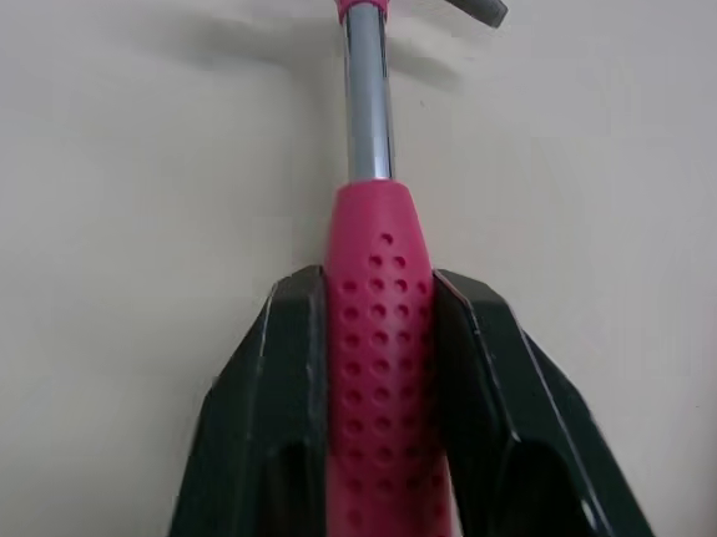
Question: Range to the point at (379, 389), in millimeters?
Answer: 77 millimeters.

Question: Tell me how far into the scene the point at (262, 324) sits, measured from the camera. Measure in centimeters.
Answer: 6.8 centimeters.

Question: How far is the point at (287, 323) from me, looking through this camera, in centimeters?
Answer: 6.7 centimeters.

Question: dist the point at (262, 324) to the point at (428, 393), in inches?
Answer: 1.2 inches.

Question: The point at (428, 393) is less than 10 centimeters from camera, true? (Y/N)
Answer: Y.

